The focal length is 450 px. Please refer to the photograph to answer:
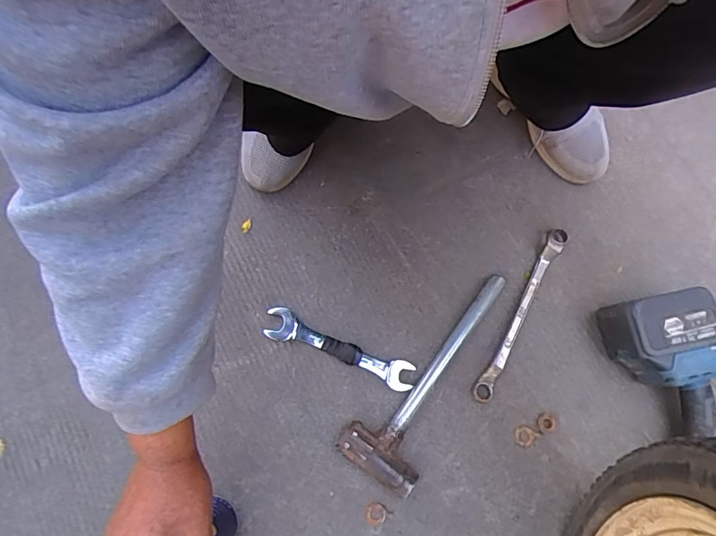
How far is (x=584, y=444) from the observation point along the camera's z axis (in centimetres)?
54.8

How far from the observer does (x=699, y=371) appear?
19.87 inches

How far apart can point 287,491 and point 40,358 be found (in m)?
0.358

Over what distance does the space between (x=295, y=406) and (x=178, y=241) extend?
1.119 ft

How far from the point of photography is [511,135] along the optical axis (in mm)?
659

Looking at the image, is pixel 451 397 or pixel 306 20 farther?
pixel 451 397

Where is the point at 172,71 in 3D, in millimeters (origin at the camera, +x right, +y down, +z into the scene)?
(-88, -94, 213)

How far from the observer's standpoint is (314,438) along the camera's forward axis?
1.788 ft

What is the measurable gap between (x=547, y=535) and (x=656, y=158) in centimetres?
53.0

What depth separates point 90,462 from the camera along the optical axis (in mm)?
535

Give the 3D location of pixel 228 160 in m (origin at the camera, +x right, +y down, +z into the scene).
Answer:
(-0.079, -0.065, 0.273)

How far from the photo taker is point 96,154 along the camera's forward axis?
0.225 meters

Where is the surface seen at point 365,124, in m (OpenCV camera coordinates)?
(0.011, -0.208, 0.651)

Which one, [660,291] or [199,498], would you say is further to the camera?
[660,291]

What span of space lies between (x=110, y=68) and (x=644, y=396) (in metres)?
0.641

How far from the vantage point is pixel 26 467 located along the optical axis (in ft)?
1.754

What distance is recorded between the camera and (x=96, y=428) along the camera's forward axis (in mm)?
547

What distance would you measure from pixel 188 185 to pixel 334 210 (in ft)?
1.184

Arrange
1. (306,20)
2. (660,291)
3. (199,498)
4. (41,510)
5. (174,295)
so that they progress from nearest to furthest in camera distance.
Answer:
(306,20), (174,295), (199,498), (41,510), (660,291)

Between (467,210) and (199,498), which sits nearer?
(199,498)

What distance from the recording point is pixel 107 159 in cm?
23.3

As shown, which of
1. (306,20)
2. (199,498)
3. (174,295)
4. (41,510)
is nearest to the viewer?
(306,20)

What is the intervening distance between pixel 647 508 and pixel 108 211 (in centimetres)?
47.7
